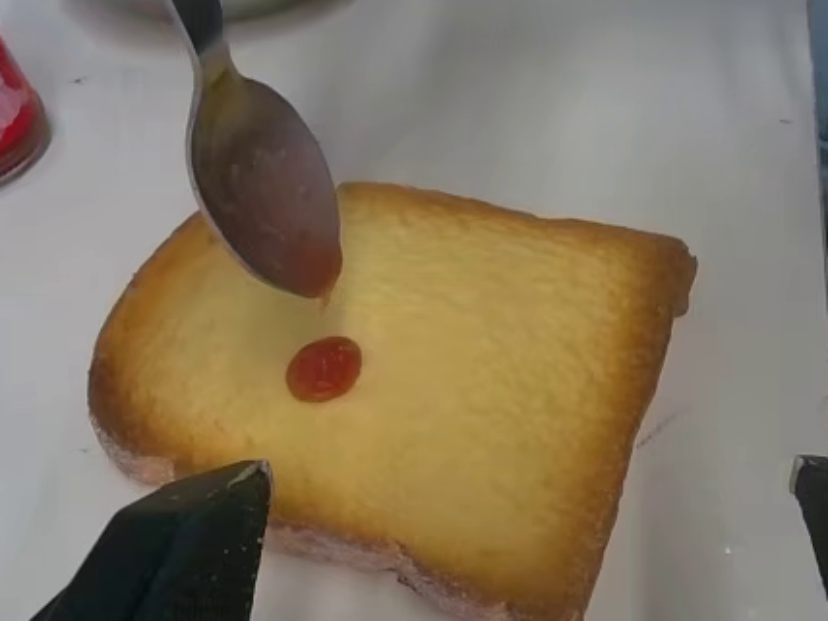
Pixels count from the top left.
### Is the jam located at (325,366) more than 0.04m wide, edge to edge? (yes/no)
no

